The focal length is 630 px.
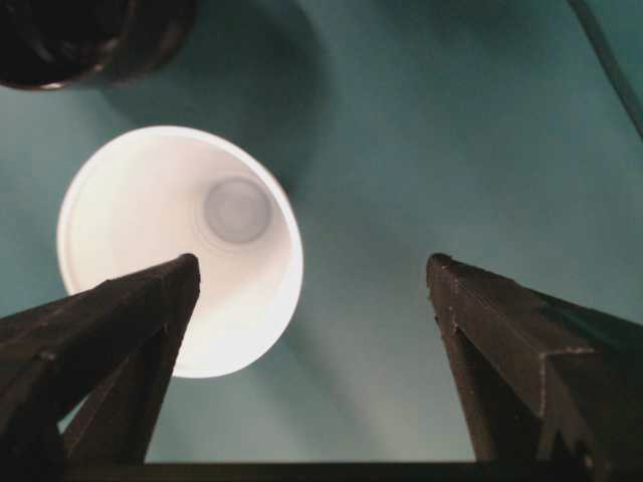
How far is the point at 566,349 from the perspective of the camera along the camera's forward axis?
7.0 centimetres

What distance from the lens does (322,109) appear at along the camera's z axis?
0.824 ft

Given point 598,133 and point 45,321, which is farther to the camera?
point 598,133

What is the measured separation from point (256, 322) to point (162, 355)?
0.404ft

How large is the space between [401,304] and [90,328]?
7.96 inches

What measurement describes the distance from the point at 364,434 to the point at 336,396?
0.023 metres

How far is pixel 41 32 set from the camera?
229 mm

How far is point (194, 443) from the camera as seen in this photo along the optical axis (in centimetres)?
29.8

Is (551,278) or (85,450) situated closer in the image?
(85,450)

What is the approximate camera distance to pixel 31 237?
27.8 centimetres

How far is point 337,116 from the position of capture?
0.825 feet

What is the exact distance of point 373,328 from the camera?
0.895ft

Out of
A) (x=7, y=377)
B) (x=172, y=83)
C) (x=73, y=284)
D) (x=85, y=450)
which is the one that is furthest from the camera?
(x=172, y=83)

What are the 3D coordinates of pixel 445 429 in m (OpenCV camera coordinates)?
(0.050, 0.071, 0.282)

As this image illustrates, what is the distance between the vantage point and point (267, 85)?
251mm

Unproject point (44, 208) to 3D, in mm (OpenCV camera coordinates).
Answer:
(-127, -27, 274)

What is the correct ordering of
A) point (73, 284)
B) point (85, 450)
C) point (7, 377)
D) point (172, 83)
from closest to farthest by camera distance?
point (7, 377) < point (85, 450) < point (73, 284) < point (172, 83)

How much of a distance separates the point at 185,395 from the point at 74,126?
0.423ft

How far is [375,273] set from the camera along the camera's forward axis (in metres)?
0.266

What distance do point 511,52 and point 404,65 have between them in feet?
0.135

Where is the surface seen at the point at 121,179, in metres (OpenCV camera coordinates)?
(-0.074, -0.032, 0.218)

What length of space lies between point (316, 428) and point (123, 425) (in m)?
0.197

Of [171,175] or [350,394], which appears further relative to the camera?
[350,394]
